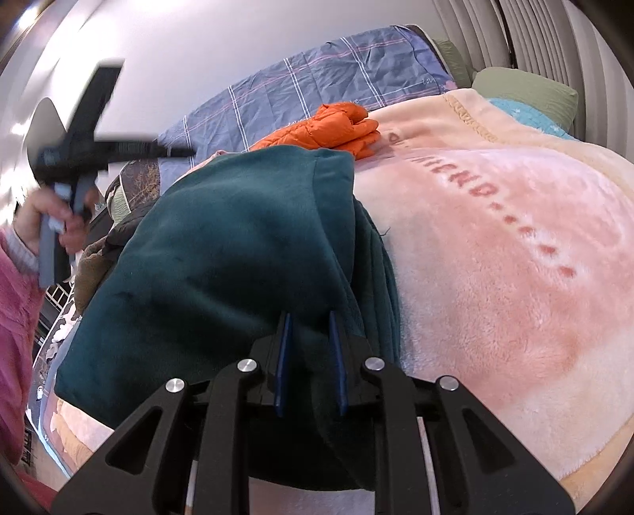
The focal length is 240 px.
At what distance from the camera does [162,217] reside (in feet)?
0.45

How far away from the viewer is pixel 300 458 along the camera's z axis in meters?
0.08

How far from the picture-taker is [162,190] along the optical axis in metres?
1.10

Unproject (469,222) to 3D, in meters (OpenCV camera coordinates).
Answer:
(0.133, -0.030, 0.178)

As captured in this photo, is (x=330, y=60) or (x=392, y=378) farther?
(x=330, y=60)

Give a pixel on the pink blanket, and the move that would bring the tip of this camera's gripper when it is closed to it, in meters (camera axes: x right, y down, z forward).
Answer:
(495, 277), offset (0.126, -0.022, 0.007)

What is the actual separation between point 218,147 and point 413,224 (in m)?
1.11

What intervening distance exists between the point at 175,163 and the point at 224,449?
1.38 meters

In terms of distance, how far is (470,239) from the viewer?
0.551 ft

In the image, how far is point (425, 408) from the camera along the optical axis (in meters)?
0.06

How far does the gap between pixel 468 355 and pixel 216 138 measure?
125.3 cm

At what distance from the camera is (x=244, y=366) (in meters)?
0.07

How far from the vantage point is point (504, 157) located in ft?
0.72

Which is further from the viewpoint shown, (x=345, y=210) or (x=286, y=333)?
(x=345, y=210)

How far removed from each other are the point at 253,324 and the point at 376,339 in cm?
6.9

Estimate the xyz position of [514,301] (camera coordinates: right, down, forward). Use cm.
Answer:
(13.2, 2.9, 11.8)

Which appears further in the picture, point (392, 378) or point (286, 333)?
point (286, 333)

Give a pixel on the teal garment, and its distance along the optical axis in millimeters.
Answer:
(222,254), 118 millimeters

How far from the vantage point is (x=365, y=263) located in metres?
0.15
